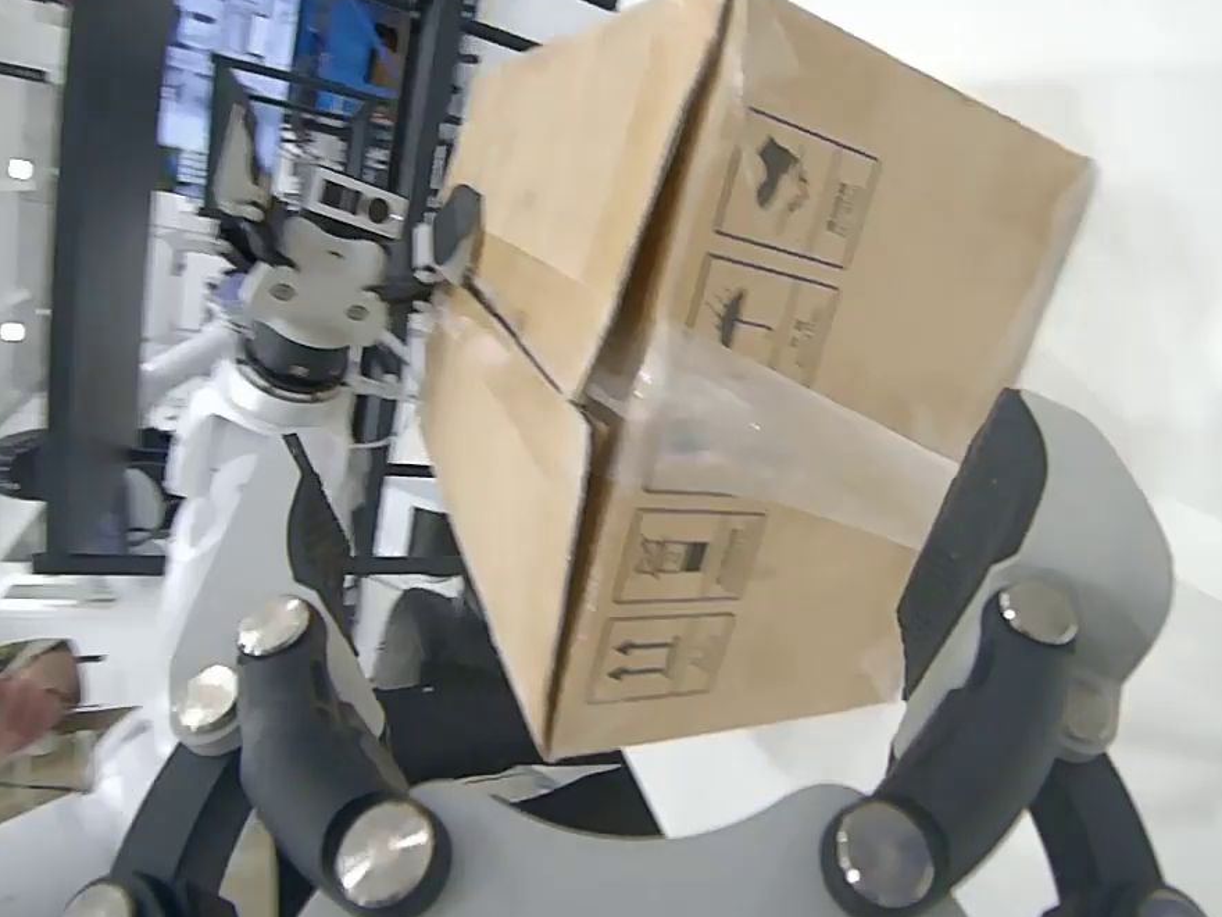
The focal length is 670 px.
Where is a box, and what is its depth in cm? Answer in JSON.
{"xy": [764, 277], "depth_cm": 18.8}
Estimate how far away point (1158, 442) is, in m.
0.21
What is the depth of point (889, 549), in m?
0.25
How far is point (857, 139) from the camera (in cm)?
18.4
